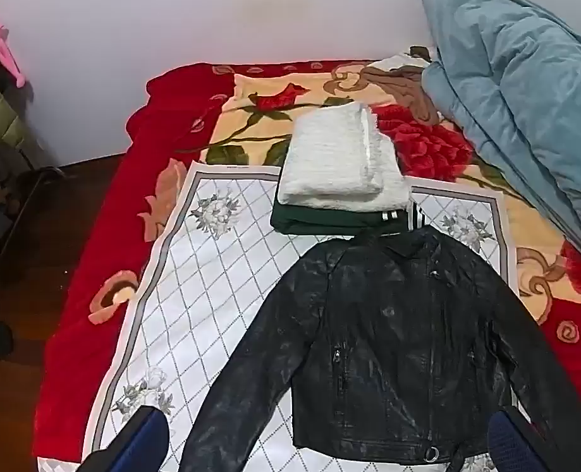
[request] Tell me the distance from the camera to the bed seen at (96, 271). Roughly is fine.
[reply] 917 millimetres from the camera.
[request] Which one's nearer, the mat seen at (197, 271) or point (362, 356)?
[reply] Point (362, 356), I think.
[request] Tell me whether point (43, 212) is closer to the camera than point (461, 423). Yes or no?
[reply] no
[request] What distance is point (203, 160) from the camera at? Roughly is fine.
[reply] 1160 millimetres or so.
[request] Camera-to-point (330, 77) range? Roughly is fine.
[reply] Point (330, 77) sits about 1399 millimetres away.
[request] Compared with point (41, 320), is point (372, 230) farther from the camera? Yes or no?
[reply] no
